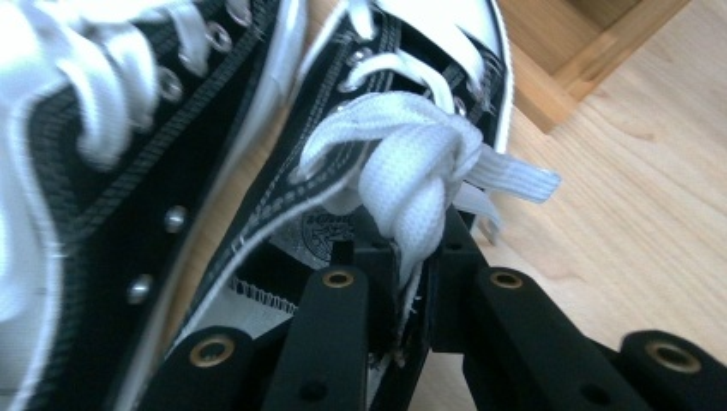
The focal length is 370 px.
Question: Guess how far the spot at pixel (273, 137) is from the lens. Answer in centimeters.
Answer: 16.7

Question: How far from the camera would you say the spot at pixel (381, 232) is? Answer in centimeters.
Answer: 8.2

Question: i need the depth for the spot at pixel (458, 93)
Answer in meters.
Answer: 0.117

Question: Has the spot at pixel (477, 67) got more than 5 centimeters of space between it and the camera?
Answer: yes

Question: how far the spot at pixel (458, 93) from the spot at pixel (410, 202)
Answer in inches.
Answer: 2.2

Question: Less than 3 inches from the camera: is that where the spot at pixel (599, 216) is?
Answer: no

